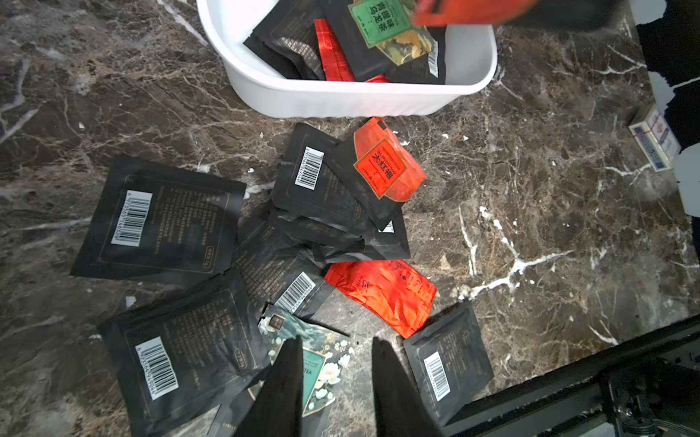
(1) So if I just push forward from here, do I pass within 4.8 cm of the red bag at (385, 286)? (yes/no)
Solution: no
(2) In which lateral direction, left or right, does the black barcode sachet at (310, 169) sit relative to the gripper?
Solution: Going by the photo, left.
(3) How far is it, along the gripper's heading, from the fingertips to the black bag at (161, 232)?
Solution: About 86 mm, forward only.
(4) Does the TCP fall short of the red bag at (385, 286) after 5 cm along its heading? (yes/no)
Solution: yes
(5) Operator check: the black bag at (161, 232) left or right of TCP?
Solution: From what I can see, left.
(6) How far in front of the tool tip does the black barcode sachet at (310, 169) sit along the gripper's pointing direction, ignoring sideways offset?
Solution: Looks like 134 mm.
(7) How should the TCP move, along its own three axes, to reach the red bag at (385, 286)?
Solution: Shift 36 mm to the right, 60 mm down and 99 mm forward.
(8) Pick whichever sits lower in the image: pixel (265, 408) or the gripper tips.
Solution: Pixel (265, 408) is lower in the image.
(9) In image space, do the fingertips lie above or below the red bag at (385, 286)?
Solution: In the frame, the fingertips are below the red bag at (385, 286).
